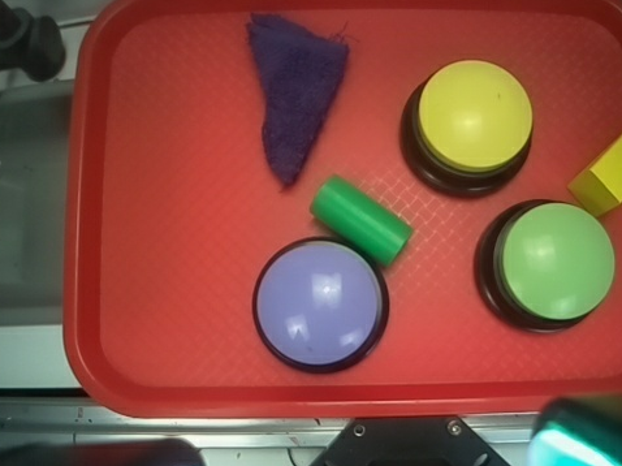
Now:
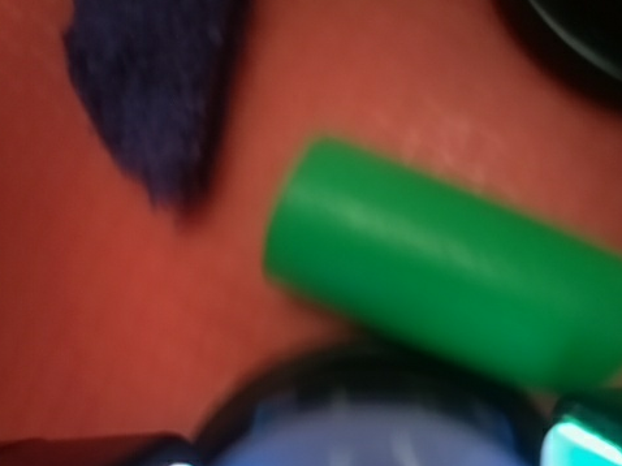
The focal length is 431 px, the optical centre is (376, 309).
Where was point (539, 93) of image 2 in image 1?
[407, 174]
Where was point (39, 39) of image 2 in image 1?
[239, 115]
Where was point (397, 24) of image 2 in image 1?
[366, 143]
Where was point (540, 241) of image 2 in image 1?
[386, 212]
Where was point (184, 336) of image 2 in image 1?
[272, 230]
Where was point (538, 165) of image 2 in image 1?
[402, 197]
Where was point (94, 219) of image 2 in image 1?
[249, 184]
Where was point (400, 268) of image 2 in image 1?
[347, 211]
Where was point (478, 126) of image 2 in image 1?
[385, 181]
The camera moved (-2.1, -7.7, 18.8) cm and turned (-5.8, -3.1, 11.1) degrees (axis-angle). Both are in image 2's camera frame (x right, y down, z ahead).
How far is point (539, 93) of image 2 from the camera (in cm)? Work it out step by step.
In image 1: (407, 174)
Lens distortion: too large to triangulate
Depth by eye ≈ 9.5 cm
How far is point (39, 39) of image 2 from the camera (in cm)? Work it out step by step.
In image 1: (239, 115)
Lens distortion: too large to triangulate
Depth by eye ≈ 9.9 cm
